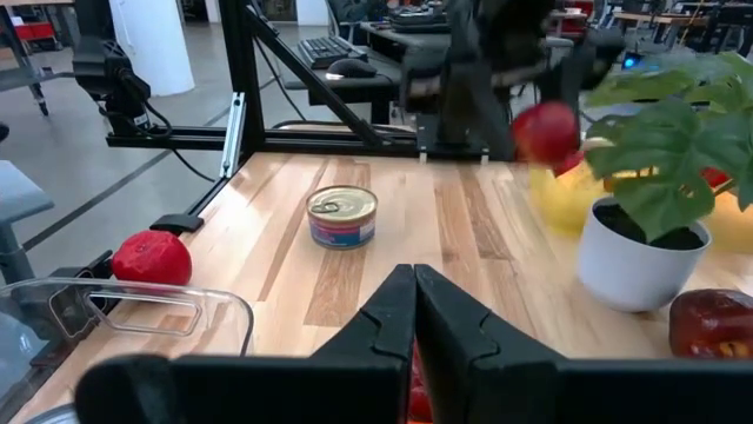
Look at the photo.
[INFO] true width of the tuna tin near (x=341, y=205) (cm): 7.6
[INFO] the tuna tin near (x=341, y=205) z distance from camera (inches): 18.0
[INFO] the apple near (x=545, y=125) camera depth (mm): 271
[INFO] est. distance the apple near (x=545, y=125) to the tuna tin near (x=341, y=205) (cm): 25.2
